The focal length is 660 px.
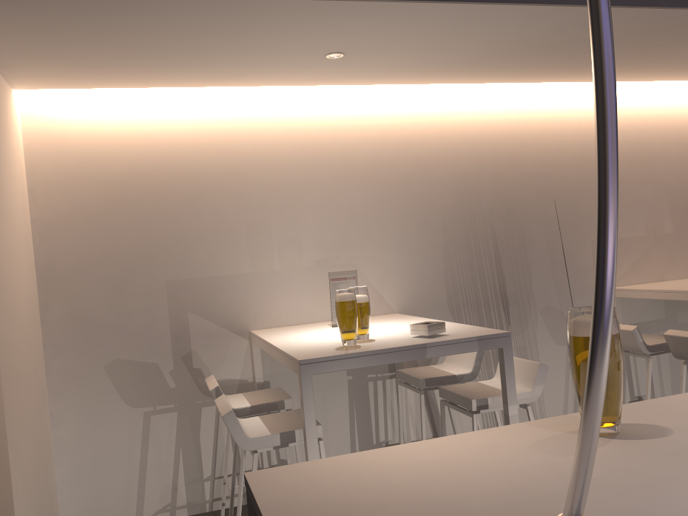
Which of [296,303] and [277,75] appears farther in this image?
[296,303]

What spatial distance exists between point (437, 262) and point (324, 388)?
1.16 metres

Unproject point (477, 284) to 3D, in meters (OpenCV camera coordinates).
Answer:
(0.94, 0.19, 4.61)

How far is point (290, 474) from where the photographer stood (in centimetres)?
123

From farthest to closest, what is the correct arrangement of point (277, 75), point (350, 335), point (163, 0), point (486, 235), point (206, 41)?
1. point (486, 235)
2. point (277, 75)
3. point (206, 41)
4. point (350, 335)
5. point (163, 0)

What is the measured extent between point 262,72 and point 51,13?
1.30 m

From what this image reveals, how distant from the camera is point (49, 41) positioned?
119 inches

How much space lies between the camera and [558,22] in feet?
11.1

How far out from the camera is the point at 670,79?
4871 millimetres

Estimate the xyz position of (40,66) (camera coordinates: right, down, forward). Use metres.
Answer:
(-1.54, -0.97, 3.35)

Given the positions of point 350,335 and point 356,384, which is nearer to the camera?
point 350,335

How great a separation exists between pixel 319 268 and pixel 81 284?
1453 millimetres

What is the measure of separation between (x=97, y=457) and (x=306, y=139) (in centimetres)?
235

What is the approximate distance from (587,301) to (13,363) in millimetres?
3803

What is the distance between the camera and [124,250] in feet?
13.0

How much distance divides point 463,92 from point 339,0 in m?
1.98

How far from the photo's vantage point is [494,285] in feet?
15.2

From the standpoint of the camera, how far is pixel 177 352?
4047mm

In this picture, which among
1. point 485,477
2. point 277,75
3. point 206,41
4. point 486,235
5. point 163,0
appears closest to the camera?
point 485,477

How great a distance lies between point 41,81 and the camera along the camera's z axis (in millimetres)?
3598

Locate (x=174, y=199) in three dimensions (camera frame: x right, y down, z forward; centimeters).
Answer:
(-104, -36, 406)

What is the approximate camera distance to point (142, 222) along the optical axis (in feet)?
13.2

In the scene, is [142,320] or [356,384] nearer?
[142,320]
